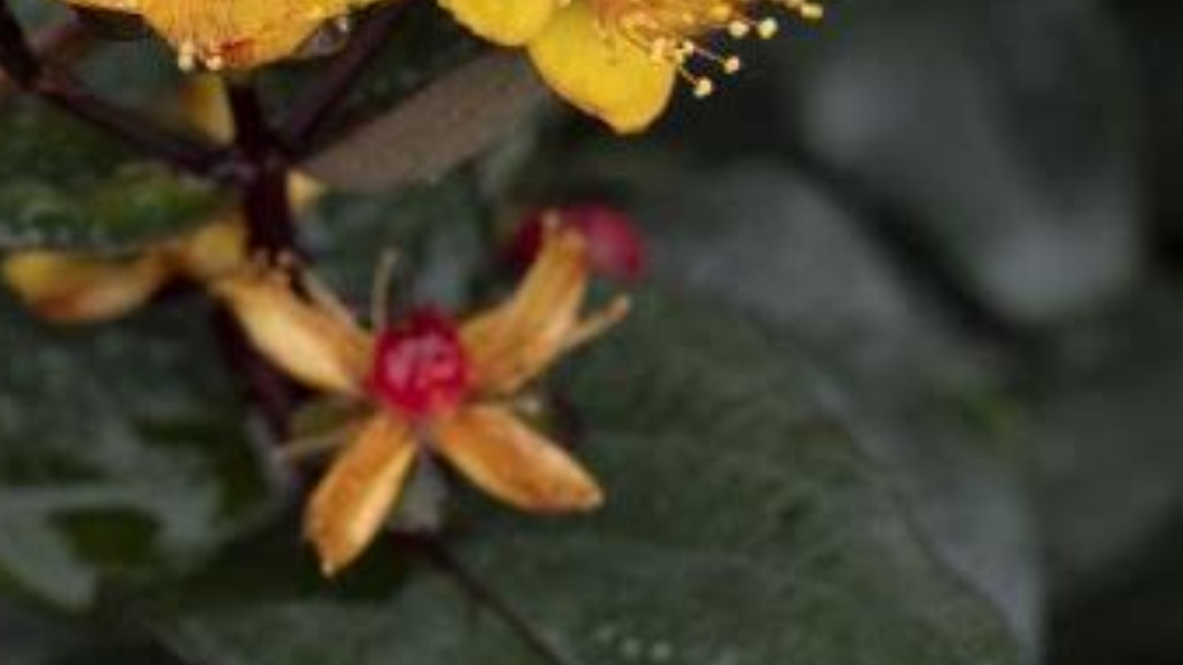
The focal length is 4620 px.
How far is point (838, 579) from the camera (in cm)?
31.9
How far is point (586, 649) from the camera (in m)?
0.318
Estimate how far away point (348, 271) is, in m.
0.344
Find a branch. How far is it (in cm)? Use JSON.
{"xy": [82, 99], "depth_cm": 30.3}
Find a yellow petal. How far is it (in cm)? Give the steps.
Position in the image: (358, 491)
Endpoints: (323, 568), (397, 421)
Apparent span = √((397 − 323)² + (568 − 421)²) = 165 px
Real span ≈ 1.1 cm
Distance = focal length × real span / apparent span = 4620 × 1.1 / 165 = 30.8 cm
